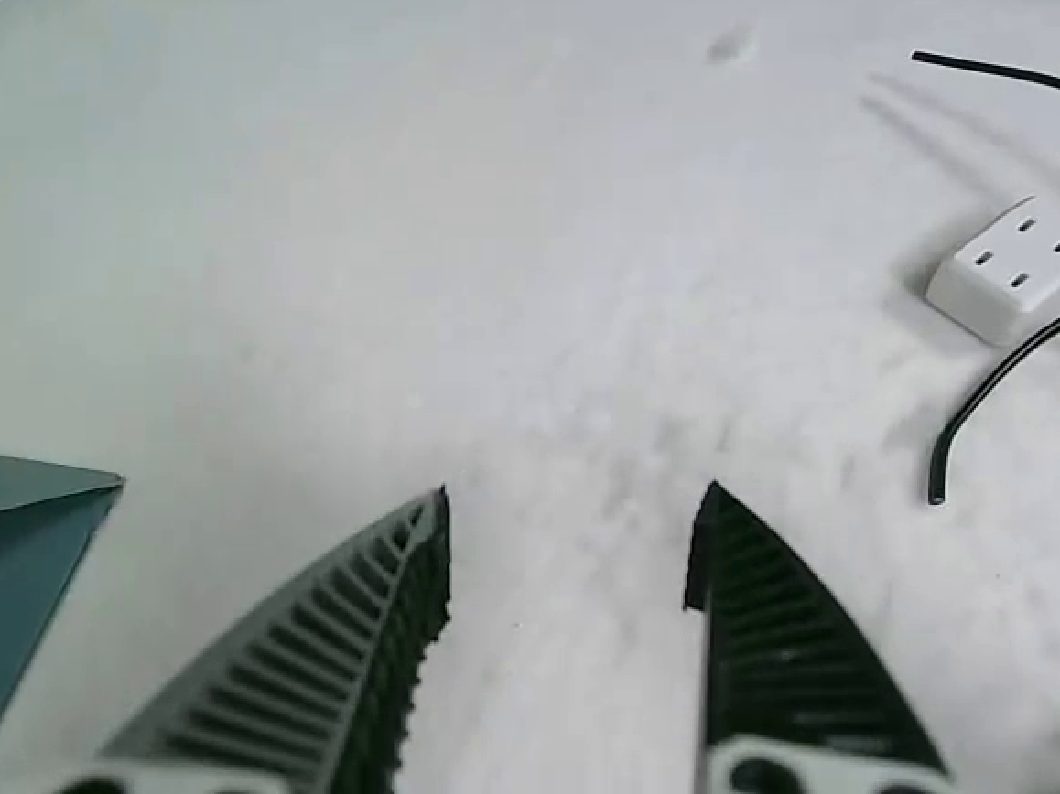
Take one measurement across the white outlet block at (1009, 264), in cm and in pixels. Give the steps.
Real size ≈ 3.1 cm
Edges: (984, 231), (1049, 315)
Size in pixels = √((1049 - 984)² + (315 - 231)²) = 106 px
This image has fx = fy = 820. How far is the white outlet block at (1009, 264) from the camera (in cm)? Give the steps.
Distance from the camera = focal length · real size / size in pixels = 820 · 3.1 / 106 = 24.0 cm
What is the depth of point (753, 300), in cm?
27.1
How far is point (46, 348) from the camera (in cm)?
28.2
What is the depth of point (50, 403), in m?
0.27
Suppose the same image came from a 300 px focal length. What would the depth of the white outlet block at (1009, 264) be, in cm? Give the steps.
Distance from the camera = focal length · real size / size in pixels = 300 · 3.1 / 106 = 8.8 cm
